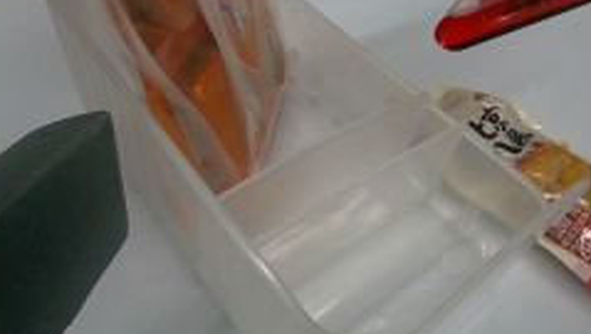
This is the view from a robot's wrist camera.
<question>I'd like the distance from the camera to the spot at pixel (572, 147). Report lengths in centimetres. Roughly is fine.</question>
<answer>34 centimetres, roughly.</answer>
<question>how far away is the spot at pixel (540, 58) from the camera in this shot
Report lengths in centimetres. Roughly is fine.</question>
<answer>Estimated at 40 centimetres.</answer>
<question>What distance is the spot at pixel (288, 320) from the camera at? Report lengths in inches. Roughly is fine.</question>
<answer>The depth is 6 inches.</answer>
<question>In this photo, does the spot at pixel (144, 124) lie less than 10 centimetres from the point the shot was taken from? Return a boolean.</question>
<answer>False</answer>
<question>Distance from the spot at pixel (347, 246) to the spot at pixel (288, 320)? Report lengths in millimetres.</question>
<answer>Estimated: 117 millimetres.</answer>
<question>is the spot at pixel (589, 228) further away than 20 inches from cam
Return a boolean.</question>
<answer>False</answer>
